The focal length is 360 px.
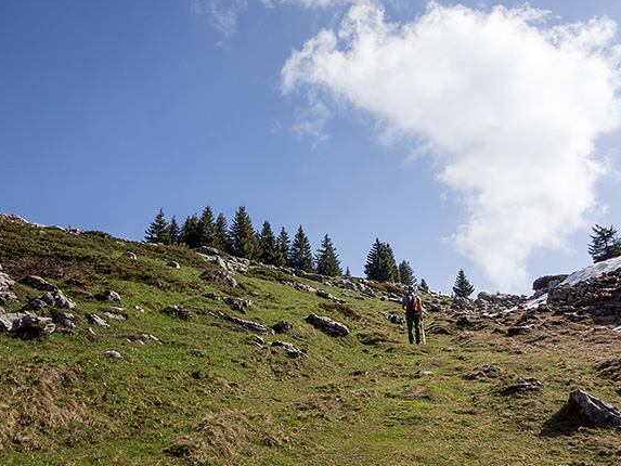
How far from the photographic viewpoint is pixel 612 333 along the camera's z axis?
85.8ft

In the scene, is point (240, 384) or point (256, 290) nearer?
point (240, 384)

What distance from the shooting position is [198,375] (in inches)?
624

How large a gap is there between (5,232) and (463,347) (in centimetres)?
3889

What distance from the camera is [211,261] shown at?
1823 inches

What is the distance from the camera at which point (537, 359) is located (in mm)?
21013

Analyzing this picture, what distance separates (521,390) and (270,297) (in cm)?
2521

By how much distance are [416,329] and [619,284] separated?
27827mm

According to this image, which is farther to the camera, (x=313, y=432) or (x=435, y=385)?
(x=435, y=385)

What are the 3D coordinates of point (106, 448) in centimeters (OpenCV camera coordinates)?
(-570, 603, 1009)

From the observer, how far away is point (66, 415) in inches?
433

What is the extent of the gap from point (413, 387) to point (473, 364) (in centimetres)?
647

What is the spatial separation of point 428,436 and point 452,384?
22.1 feet

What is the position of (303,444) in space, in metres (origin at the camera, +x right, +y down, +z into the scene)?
(-0.21, 6.55, 11.21)

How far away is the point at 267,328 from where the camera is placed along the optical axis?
25432 millimetres

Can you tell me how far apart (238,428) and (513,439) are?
829 cm

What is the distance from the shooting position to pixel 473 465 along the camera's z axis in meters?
9.39

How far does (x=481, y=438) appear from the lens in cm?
1102

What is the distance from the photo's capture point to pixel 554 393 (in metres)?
13.9

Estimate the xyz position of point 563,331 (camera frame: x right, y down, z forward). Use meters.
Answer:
(20.53, 8.01, 29.87)

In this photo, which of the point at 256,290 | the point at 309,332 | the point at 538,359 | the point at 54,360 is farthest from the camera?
the point at 256,290

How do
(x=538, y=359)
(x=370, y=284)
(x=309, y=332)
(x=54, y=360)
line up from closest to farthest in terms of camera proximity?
(x=54, y=360)
(x=538, y=359)
(x=309, y=332)
(x=370, y=284)

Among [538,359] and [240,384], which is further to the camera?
[538,359]
